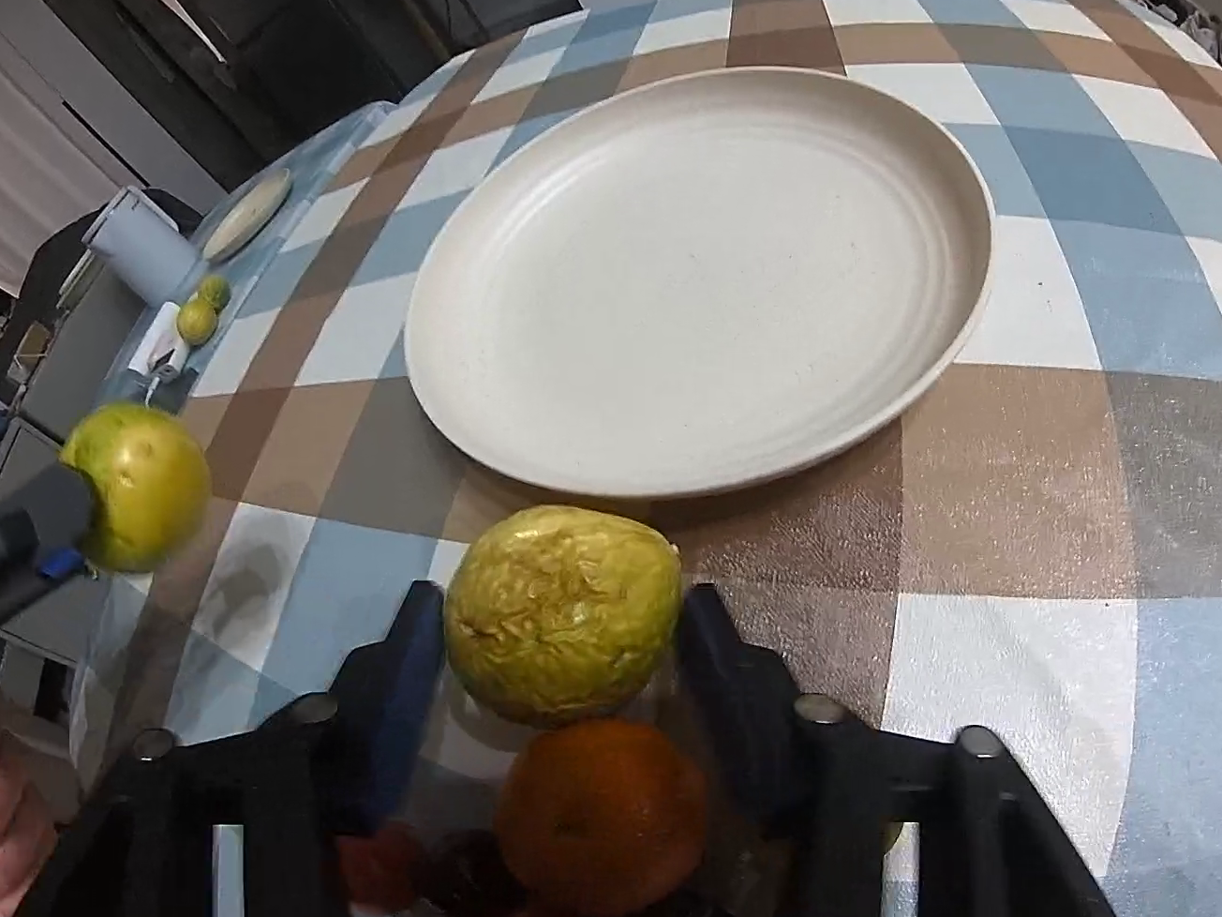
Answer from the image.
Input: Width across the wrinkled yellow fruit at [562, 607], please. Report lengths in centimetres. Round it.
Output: Roughly 5 centimetres
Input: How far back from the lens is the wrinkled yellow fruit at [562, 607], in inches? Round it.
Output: Roughly 4 inches
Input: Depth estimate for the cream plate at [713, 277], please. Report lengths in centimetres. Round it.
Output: Roughly 18 centimetres
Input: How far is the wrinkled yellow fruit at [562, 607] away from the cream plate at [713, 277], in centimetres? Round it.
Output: Roughly 12 centimetres
